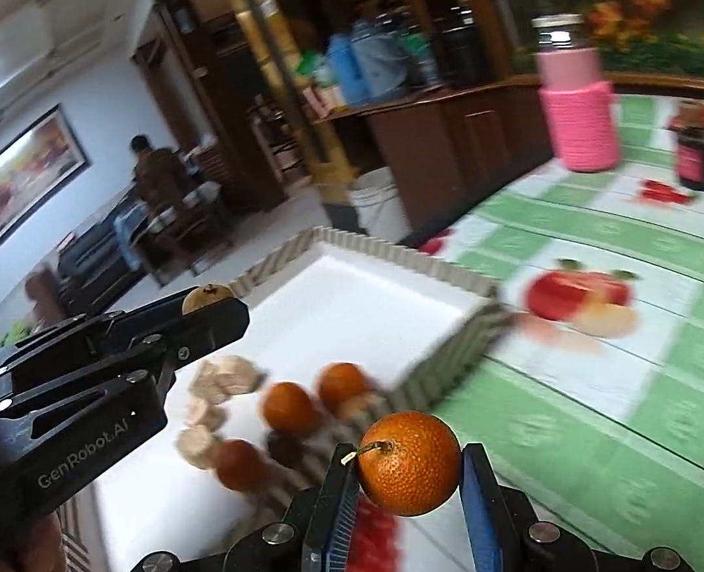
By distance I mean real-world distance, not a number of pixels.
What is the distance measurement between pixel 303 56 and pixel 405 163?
0.813 m

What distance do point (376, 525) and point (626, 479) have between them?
126mm

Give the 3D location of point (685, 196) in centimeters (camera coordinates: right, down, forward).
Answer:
(32.0, -10.6, 29.5)

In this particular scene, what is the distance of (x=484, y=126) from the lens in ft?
4.417

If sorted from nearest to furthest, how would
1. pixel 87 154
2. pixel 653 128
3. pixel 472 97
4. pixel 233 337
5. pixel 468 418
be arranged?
1. pixel 233 337
2. pixel 468 418
3. pixel 653 128
4. pixel 472 97
5. pixel 87 154

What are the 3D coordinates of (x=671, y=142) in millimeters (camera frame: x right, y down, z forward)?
(403, -214, 388)

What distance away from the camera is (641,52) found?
822 millimetres

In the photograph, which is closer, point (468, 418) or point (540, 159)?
point (468, 418)

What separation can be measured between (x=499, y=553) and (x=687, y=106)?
1.402ft

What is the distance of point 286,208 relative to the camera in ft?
11.683

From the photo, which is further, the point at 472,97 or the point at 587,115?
the point at 472,97

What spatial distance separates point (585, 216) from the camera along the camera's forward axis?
0.329 m

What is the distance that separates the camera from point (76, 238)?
13.278 ft

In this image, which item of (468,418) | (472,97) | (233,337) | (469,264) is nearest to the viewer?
(233,337)

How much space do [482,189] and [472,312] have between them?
0.263 m

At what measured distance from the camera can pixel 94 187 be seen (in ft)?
13.431

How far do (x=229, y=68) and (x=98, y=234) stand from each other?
2.381 meters

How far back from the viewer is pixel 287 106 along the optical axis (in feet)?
7.155

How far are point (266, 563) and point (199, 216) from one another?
3.407 meters

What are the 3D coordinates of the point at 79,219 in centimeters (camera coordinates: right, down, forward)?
(-330.3, -94.1, 407.8)

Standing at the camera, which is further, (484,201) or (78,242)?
(78,242)

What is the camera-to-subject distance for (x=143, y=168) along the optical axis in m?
2.855

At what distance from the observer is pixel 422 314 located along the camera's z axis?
28.8 centimetres
